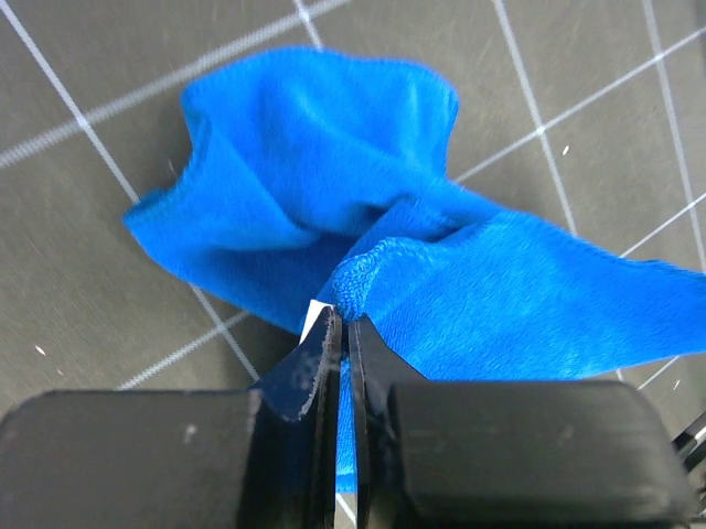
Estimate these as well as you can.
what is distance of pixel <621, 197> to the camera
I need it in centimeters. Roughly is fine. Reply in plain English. It's about 29 cm away.
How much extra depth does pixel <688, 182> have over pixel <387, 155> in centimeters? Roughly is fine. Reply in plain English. Depth difference is 11 cm.
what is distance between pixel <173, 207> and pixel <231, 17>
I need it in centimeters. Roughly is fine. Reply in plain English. I'd say 9 cm.
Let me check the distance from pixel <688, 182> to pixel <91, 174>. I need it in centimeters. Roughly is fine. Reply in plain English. Roughly 37 cm in a straight line.
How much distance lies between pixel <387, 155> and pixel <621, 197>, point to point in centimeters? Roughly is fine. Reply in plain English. Straight line: 19 cm.
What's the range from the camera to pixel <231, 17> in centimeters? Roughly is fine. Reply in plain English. Maybe 19 cm.
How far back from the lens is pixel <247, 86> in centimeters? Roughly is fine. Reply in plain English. I'd say 19 cm.
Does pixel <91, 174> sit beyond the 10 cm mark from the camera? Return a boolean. True
